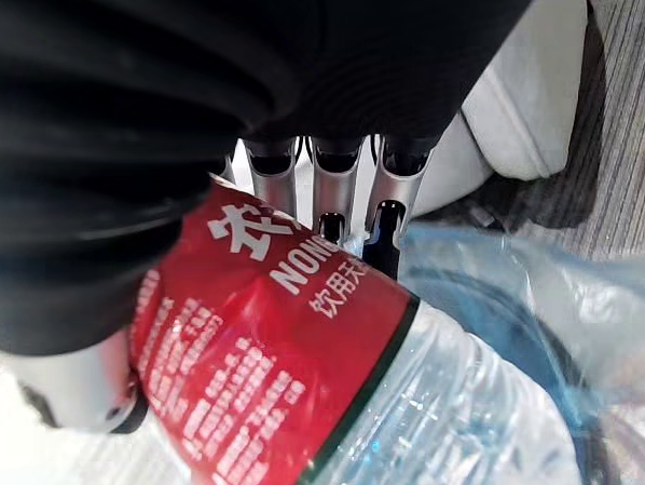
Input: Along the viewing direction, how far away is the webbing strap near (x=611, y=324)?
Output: Webbing strap not visible.
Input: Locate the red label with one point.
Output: (x=268, y=376)
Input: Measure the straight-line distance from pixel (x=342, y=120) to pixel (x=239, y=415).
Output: 73mm.
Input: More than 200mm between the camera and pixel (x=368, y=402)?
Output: No.
